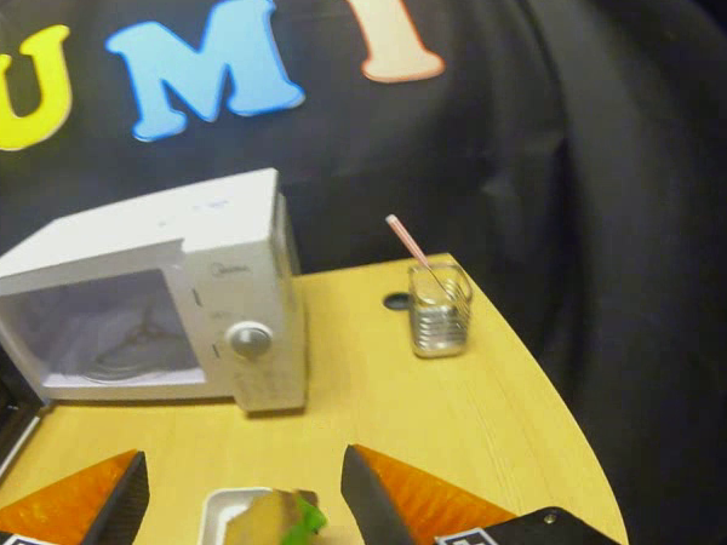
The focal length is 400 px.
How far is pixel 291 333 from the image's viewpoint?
14.95 inches

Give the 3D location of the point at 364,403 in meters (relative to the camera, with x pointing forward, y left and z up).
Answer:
(0.447, -0.007, -0.175)

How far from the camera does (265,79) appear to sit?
647mm

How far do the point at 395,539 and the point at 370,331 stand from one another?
504mm

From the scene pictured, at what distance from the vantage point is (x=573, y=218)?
0.729 metres

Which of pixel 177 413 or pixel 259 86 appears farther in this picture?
pixel 259 86

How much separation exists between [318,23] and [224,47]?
0.186 meters

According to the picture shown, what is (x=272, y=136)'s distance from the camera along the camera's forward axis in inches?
27.42

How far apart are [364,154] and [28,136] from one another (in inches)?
28.36

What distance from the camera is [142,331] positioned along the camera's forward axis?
20.39 inches

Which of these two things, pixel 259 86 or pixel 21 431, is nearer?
pixel 21 431

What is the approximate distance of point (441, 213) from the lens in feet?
2.659

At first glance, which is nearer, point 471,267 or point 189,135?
point 189,135

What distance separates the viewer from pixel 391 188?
0.773 metres

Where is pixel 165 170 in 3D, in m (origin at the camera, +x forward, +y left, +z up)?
(0.689, 0.375, 0.242)

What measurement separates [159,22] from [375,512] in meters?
0.874

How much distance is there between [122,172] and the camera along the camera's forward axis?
0.673m

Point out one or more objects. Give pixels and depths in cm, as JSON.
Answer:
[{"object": "wooden table", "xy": [452, 428], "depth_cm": 40.0}, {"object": "white microwave", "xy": [210, 296], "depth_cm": 33.6}, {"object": "pink straw", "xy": [407, 239], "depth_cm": 54.2}]
